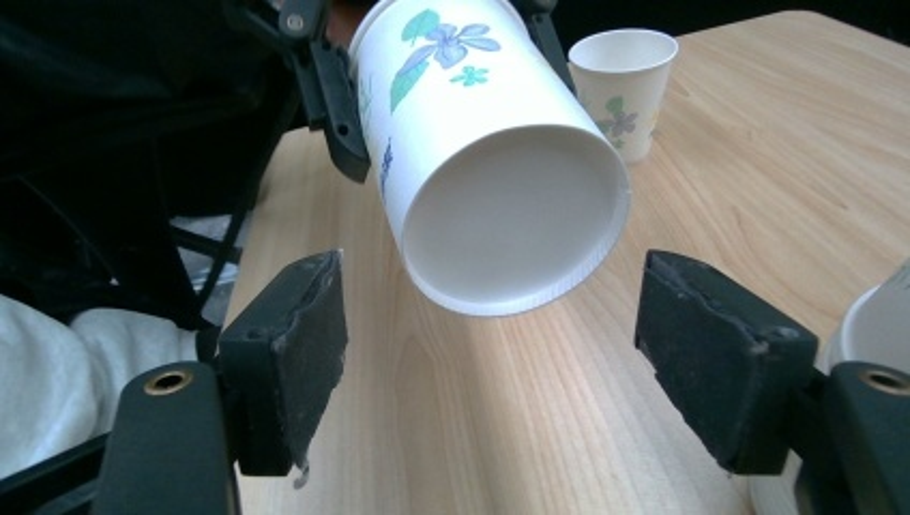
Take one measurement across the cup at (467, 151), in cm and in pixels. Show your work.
Actual size: about 5.1 cm
Edges: (375, 182), (585, 112)
Size in pixels = sqrt((585 - 375)^2 + (182 - 112)^2) = 221 px
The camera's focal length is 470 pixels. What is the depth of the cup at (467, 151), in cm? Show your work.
Distance = focal length * actual size / size in pixels = 470 * 5.1 / 221 = 10.8 cm
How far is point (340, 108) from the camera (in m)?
0.138
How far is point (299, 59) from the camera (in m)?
0.144
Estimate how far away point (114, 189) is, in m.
0.407
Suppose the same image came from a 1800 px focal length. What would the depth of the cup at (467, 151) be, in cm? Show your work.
Distance = focal length * actual size / size in pixels = 1800 * 5.1 / 221 = 41.5 cm
